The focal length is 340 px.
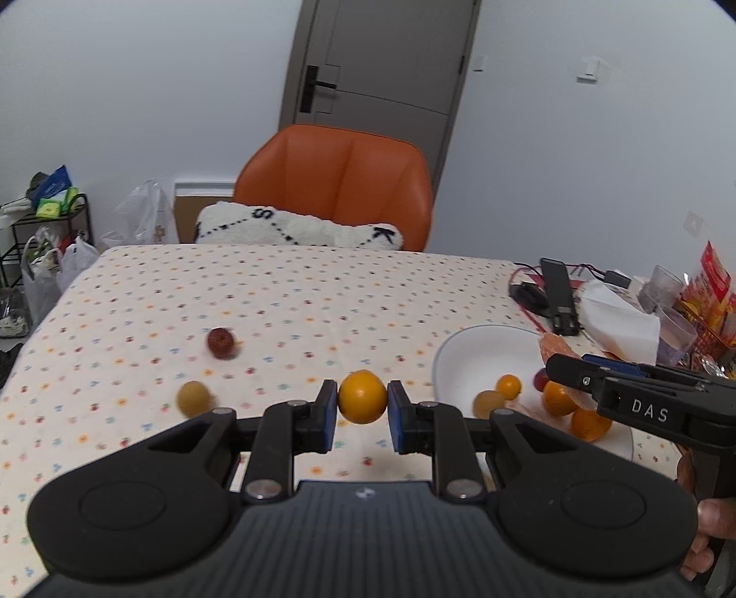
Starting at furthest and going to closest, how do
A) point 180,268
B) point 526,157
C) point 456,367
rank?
point 526,157, point 180,268, point 456,367

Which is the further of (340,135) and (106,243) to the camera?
(106,243)

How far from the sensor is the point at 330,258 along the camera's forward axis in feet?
1.612

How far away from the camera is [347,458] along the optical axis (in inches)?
8.94

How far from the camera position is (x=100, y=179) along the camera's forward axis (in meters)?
1.253

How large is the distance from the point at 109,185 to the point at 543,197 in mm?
1966

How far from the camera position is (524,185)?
117.9 cm

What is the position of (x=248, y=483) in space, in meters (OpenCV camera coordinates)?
(-0.024, 0.036, 0.061)

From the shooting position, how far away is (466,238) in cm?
157.1

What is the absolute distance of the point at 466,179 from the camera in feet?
5.063

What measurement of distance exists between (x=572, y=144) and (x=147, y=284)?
125.3 centimetres

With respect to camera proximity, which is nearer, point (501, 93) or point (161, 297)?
point (161, 297)

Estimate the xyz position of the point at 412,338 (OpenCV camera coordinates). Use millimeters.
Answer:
(51, 33, 360)

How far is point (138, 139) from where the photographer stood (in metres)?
1.228

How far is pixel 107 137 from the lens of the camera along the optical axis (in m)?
1.158

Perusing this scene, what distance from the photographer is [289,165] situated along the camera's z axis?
0.776 m

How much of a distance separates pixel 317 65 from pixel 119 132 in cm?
100.9

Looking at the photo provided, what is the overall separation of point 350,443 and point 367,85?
5.421 ft

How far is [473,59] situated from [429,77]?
27.2 centimetres

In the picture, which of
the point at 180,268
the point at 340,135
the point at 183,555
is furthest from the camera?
the point at 340,135

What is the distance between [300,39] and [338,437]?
164.5cm

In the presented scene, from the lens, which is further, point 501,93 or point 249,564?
point 501,93

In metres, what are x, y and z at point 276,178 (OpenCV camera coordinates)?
(-0.213, -0.313, 0.773)
